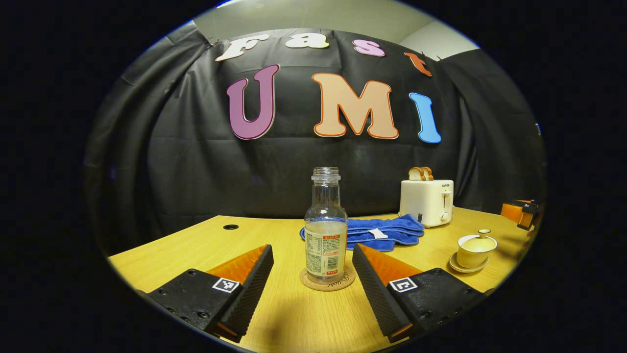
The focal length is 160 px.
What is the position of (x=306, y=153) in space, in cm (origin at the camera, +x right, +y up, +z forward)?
(-2.2, 10.7, 55.7)

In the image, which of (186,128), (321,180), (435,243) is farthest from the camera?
(186,128)

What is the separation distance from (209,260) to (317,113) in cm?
60.4

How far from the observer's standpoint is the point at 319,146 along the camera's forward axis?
1.823 ft

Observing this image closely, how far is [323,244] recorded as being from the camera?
172 mm

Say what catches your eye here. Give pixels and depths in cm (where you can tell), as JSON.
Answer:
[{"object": "white toaster", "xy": [427, 202], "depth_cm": 37.8}, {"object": "cream teacup", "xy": [475, 248]}, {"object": "round cork coaster", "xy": [327, 284], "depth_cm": 18.0}, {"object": "clear water bottle", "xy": [325, 235]}, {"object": "folded blue towel", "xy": [384, 231], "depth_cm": 33.9}]

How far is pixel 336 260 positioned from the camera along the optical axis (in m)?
0.176

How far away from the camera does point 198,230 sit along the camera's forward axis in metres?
0.388

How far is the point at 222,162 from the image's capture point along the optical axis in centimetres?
55.8

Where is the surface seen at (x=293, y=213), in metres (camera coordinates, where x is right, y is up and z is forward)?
(-0.074, -0.146, 0.581)

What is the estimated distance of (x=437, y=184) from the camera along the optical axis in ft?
1.164

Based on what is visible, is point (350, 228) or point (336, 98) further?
point (336, 98)

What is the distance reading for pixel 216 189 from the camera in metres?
0.568

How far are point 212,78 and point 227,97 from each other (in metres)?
0.205

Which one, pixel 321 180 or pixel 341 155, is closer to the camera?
pixel 321 180

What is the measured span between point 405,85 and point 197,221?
1249 millimetres

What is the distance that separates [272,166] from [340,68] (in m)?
0.567

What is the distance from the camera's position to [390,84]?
53.4 centimetres
